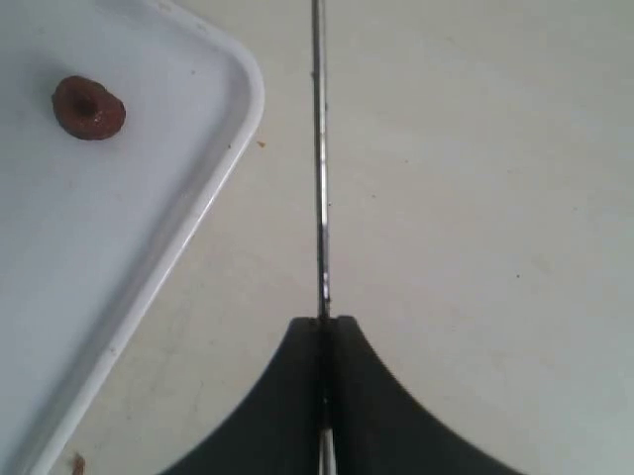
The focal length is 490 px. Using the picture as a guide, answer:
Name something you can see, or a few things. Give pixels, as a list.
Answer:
- metal skewer (319, 148)

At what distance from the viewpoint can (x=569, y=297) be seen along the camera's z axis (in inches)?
8.69

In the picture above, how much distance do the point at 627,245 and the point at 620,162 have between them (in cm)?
3.8

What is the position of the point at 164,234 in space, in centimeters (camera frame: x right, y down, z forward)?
(-6.9, 0.7, 22.6)

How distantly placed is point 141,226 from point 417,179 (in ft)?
0.425

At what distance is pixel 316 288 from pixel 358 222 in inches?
1.42

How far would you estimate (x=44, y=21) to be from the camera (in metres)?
0.234

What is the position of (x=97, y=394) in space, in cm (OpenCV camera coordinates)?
(-9.8, 8.0, 22.2)

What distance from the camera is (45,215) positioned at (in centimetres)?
22.8

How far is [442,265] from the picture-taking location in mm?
223

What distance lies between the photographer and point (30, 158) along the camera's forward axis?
9.05 inches

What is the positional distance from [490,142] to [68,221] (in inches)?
7.79

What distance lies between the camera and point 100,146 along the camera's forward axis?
0.752ft

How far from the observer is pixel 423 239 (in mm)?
223

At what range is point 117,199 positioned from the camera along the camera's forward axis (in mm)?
228
